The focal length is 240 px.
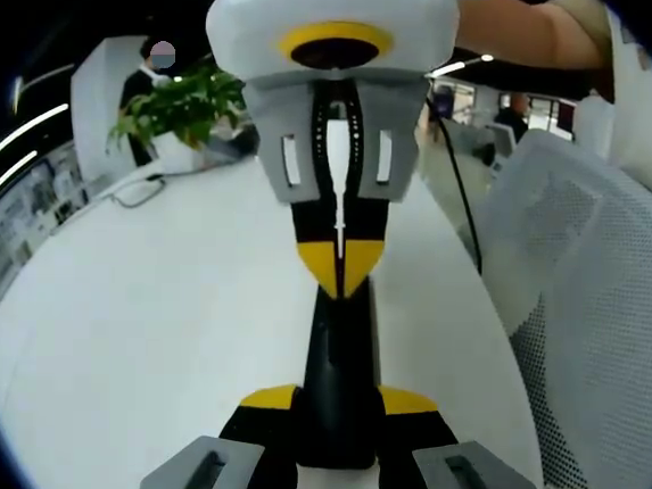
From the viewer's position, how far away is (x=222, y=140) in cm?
52.4

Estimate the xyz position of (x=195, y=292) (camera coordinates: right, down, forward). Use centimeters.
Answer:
(-11.6, 4.0, 18.8)

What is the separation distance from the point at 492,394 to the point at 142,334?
26.0cm

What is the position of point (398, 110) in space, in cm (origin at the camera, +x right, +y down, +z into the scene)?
(3.1, -6.1, 9.3)

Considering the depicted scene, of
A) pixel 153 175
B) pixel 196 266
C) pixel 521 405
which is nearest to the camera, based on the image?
pixel 521 405

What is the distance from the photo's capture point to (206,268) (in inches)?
8.46

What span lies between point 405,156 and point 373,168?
0.66 inches

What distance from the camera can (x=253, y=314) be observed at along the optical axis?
0.17 meters

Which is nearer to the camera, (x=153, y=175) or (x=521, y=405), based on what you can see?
(x=521, y=405)

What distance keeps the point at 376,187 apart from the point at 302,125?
46mm

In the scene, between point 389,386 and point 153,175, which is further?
point 153,175

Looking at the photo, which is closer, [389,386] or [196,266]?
[389,386]

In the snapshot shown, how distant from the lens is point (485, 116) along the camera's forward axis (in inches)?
113.07

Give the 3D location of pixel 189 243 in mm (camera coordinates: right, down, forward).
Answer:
(-163, -4, 255)

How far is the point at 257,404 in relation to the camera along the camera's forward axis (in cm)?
7.6

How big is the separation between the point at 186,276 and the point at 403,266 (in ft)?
0.68

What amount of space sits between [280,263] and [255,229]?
78 millimetres

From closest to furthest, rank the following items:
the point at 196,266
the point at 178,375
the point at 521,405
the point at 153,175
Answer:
the point at 521,405
the point at 178,375
the point at 196,266
the point at 153,175

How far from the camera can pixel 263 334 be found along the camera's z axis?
0.15 m

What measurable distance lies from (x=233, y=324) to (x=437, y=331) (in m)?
0.14

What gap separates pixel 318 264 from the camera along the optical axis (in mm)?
133

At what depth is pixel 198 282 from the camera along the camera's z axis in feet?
0.65

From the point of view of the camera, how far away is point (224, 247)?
244 mm
